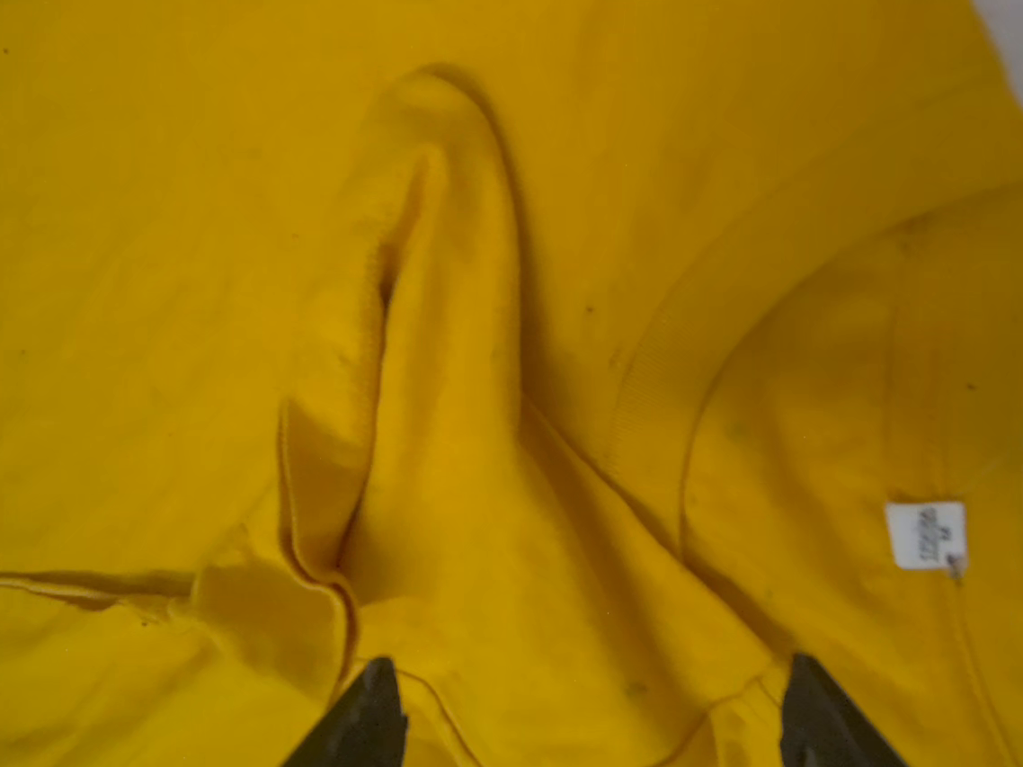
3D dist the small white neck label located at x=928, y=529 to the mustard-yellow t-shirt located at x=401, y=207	146 millimetres.
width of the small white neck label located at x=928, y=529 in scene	16 millimetres.
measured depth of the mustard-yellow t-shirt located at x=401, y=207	156 millimetres.
